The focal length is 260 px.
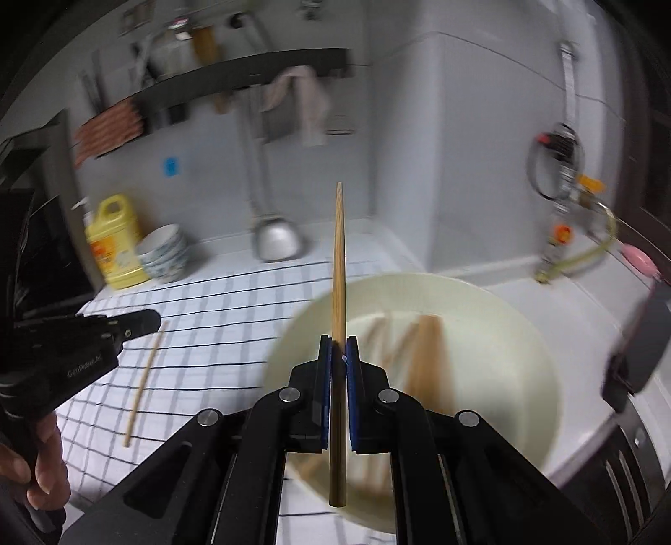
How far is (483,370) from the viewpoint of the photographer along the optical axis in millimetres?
249

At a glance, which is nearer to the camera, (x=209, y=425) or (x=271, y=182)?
(x=209, y=425)

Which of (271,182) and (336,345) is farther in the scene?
(271,182)

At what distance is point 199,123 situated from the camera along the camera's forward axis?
397mm

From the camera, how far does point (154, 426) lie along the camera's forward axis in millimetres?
219

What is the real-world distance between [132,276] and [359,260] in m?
0.521

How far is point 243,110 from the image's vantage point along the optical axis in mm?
403

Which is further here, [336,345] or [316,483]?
[316,483]

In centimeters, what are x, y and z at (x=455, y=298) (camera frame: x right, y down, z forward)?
(15.3, 1.5, 30.6)

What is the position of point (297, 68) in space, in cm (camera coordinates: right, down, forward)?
(-6.6, -36.6, 31.2)

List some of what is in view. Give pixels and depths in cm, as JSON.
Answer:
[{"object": "cream bowl", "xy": [520, 319], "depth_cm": 23.8}, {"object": "held chopstick", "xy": [339, 294], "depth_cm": 14.7}, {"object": "checked cloth", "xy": [218, 310], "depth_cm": 39.6}]

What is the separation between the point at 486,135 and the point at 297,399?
38.3 centimetres

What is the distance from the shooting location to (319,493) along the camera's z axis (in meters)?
0.133

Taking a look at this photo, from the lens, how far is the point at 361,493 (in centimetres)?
15.9

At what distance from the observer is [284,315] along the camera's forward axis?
381 millimetres

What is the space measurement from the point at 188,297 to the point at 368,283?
13.10 inches

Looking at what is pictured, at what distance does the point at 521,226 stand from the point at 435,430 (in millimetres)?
452

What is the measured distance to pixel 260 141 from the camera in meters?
0.401
